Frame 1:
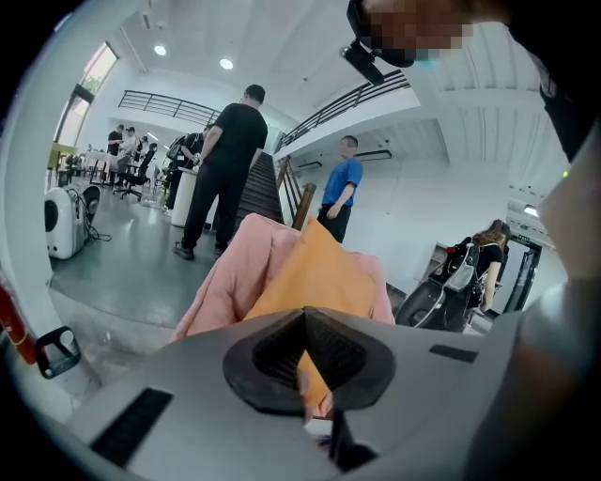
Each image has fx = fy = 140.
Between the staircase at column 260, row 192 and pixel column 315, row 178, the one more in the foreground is the staircase at column 260, row 192.
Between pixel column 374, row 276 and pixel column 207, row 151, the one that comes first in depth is pixel column 374, row 276.
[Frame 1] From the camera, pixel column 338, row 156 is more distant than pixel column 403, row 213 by 4.3 ft.
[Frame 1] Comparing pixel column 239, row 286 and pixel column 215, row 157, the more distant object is pixel column 215, row 157.
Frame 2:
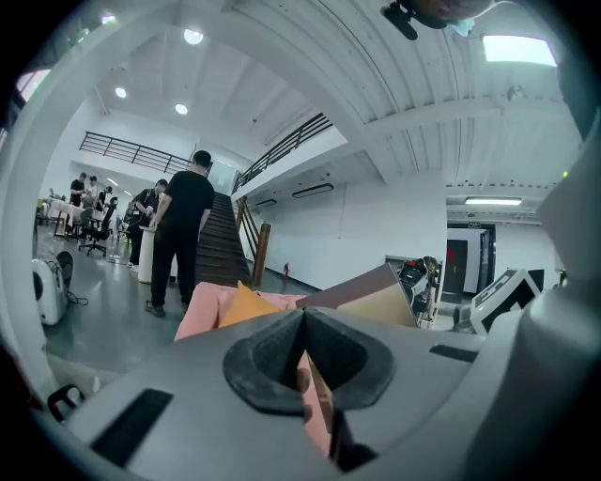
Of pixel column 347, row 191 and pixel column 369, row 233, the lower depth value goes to pixel column 369, row 233.
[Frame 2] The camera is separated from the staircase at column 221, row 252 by 9.6 ft.
